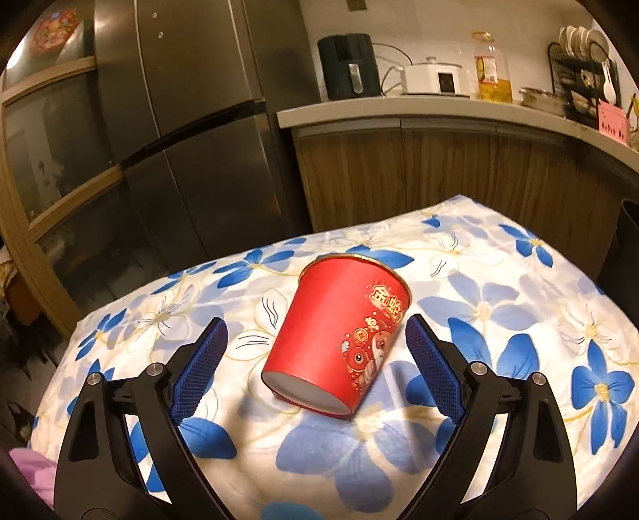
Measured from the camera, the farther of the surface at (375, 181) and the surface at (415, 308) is the surface at (375, 181).
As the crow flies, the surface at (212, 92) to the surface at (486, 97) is 100.5 centimetres.
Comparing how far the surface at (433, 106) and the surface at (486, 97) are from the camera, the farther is the surface at (486, 97).
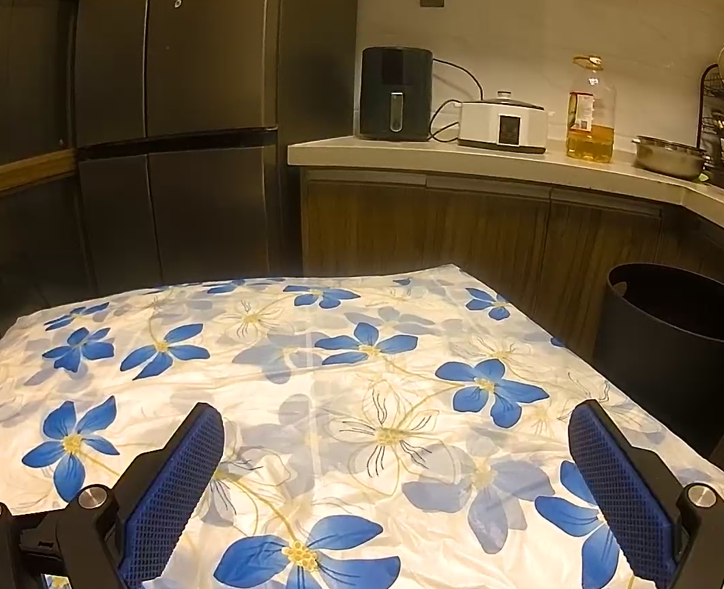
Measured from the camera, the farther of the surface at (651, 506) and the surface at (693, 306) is the surface at (693, 306).
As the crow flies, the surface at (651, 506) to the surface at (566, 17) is 160.1 centimetres.
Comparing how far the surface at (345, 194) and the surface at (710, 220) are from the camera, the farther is the surface at (345, 194).
